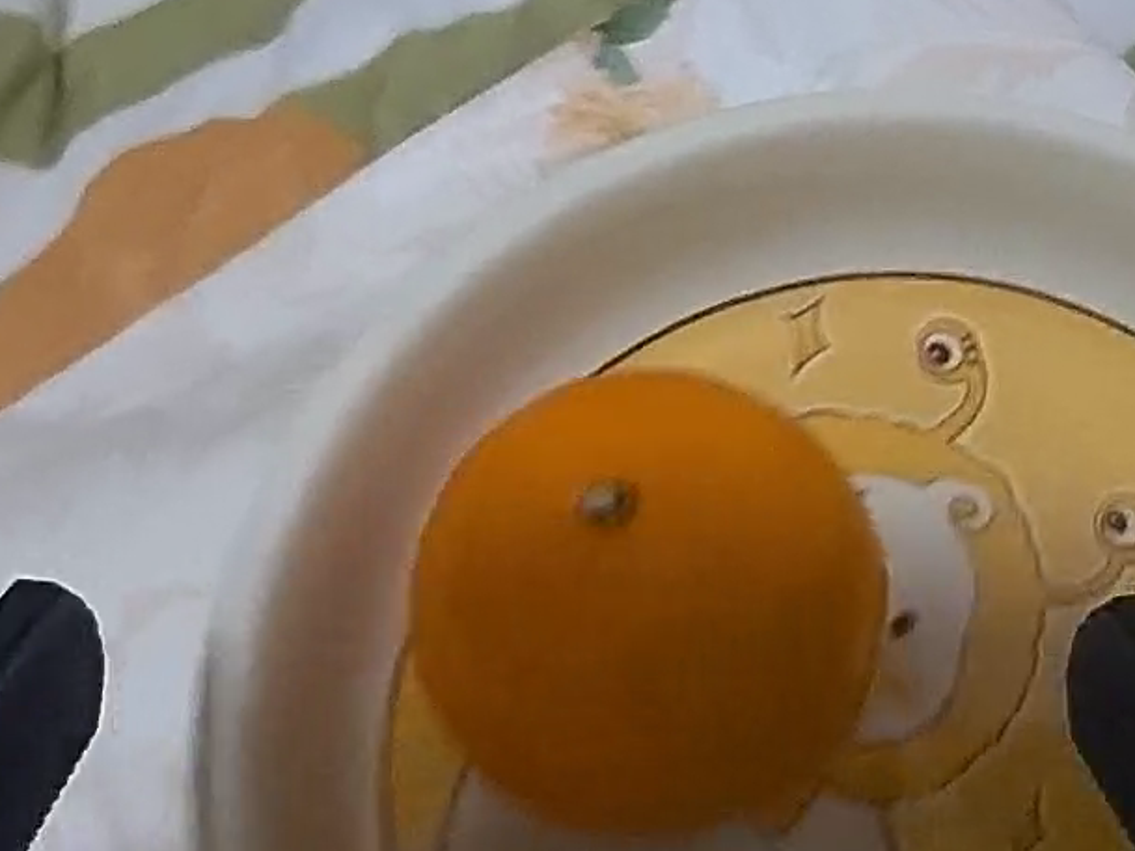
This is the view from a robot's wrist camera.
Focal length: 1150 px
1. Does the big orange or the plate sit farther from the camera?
The plate.
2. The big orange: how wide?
Roughly 5.5 cm.
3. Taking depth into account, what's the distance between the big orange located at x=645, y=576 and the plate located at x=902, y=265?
Roughly 9.0 cm.
